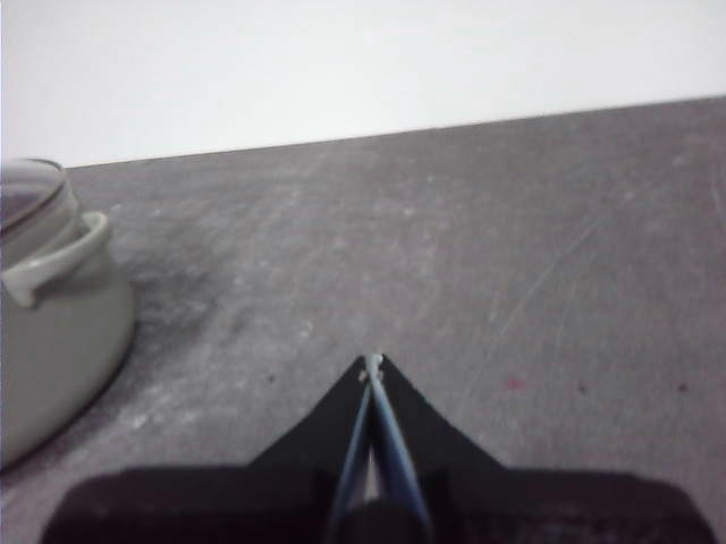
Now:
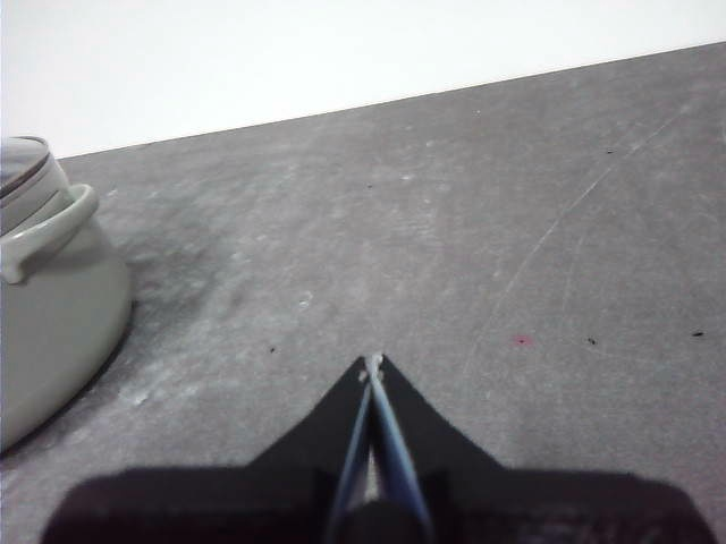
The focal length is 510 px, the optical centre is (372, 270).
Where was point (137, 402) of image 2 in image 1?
[137, 426]
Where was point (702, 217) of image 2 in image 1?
[690, 271]
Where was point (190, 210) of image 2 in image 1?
[193, 231]
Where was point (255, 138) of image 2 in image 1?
[260, 162]
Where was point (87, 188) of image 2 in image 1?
[102, 217]
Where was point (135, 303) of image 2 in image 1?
[137, 323]
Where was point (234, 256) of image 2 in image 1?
[236, 281]
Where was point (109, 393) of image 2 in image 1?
[109, 415]
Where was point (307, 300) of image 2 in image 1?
[307, 331]
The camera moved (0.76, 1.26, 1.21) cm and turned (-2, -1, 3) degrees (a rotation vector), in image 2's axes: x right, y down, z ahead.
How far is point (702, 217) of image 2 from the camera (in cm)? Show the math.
In image 1: (690, 271)
Lens distortion: small
Corrected for the turn = (690, 271) rotated by (2, 1, -3) degrees = (702, 236)
Shift in y = 236 - 217 = 19 px
Pixels from centre = 236 - 270 = -34 px
Depth = (focal length * move down - pixels from centre * move ahead) / shift = (510 * 1.26 - (-34) * 1.21) / 19 = (642.6 - (-41.14)) / 19 = 683.74 / 19 = 36.0 cm
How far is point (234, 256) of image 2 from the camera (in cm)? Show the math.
In image 1: (236, 281)
Lens distortion: small
Corrected for the turn = (236, 281) rotated by (2, 1, -3) degrees = (246, 270)
Shift in y = 270 - 256 = 14 px
Pixels from centre = 270 - 270 = 0 px
Depth = (focal length * move down - pixels from centre * move ahead) / shift = (510 * 1.26 - 0 * 1.21) / 14 = (642.6 - 0) / 14 = 642.6 / 14 = 45.9 cm
